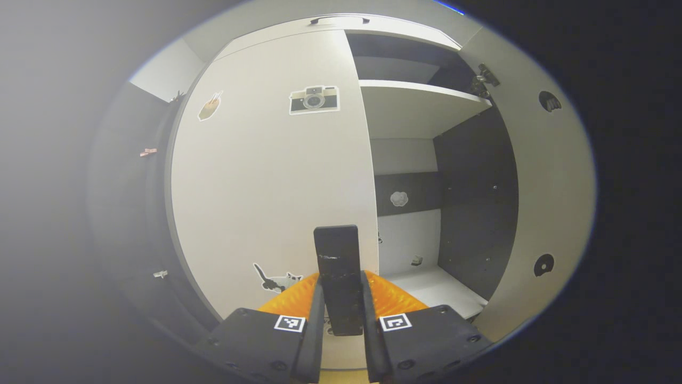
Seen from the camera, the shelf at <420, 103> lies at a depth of 22.0 centimetres.
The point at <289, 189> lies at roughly 14.1 centimetres from the camera.
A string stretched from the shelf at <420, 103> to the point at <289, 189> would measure 25.3 centimetres.
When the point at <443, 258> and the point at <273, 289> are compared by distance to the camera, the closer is the point at <273, 289>.
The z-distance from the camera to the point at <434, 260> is 43.4 centimetres.
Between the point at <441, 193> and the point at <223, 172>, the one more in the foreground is the point at <223, 172>.
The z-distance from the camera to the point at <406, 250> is 43.4 centimetres.
